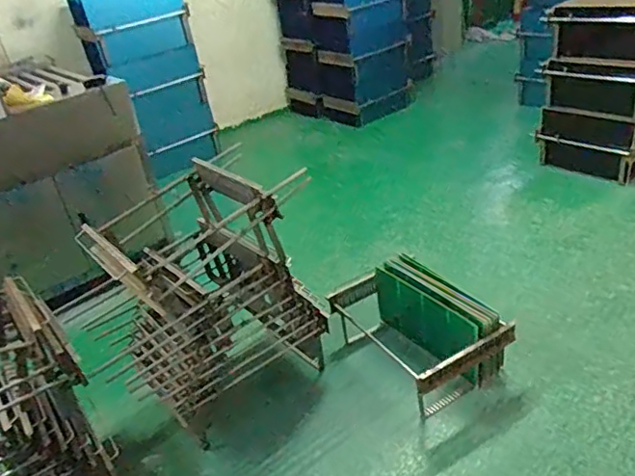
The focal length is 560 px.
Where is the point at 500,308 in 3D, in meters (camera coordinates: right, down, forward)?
(0.787, 0.306, 2.397)

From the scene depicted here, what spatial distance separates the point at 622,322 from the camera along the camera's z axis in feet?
7.49

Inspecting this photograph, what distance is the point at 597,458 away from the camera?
173.0 centimetres

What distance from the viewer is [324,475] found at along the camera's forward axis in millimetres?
1764

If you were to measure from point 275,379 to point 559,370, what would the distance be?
3.458 feet

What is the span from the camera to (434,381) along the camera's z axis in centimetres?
186.4

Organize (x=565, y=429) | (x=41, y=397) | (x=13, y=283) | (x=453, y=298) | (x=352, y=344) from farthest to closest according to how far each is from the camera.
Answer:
(x=352, y=344) > (x=453, y=298) > (x=565, y=429) > (x=13, y=283) > (x=41, y=397)

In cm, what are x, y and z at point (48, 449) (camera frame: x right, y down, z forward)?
(-73.9, 58.1, 150.6)

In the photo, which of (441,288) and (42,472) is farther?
(441,288)

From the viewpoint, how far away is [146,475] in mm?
1782

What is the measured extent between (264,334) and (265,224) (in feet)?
1.35

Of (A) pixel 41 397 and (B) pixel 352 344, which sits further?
(B) pixel 352 344

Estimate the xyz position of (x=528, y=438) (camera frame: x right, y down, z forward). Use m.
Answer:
(0.693, 0.661, 1.816)

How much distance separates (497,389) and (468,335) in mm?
293

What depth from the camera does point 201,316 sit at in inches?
68.57

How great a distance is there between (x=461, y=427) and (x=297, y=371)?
60.9cm

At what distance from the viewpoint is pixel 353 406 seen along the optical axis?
2.02m

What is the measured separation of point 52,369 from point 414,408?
3.946 feet

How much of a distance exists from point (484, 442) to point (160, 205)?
135.5cm

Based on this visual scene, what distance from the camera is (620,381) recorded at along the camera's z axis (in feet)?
6.50

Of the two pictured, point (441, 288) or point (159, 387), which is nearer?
point (159, 387)

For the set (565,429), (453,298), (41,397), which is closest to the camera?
(41,397)

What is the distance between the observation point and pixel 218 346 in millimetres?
1790
